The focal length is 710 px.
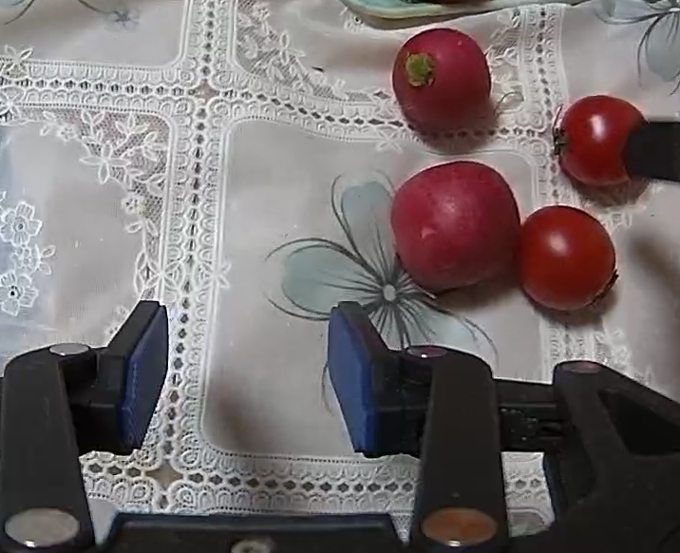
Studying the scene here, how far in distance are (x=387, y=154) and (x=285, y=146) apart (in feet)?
0.125

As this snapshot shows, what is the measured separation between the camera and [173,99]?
230 millimetres

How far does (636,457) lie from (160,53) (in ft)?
0.690

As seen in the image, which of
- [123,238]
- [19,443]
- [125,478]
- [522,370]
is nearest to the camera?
[19,443]

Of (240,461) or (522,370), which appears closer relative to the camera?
(240,461)

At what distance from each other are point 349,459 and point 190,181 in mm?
101

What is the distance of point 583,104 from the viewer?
0.803ft

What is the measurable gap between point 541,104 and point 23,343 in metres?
0.206

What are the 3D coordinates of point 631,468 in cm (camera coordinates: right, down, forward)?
(3.3, 2.3, 7.5)

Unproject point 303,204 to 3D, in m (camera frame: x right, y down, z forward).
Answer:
(-0.012, -0.023, 0.229)

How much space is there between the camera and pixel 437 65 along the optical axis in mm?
233

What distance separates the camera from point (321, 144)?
24.1 cm

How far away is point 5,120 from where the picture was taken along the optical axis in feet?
0.710

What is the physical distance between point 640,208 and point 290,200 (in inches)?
5.37

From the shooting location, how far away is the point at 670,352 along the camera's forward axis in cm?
24.1

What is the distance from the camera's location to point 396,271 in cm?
23.8

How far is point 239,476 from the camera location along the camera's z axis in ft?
0.664

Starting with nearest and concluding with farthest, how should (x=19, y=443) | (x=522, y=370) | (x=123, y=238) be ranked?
(x=19, y=443), (x=123, y=238), (x=522, y=370)

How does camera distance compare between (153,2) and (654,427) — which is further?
(153,2)

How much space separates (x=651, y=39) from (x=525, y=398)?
230mm

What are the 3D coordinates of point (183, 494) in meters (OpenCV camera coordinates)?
(-0.044, 0.065, 0.198)

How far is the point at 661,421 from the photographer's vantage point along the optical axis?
3.42 inches
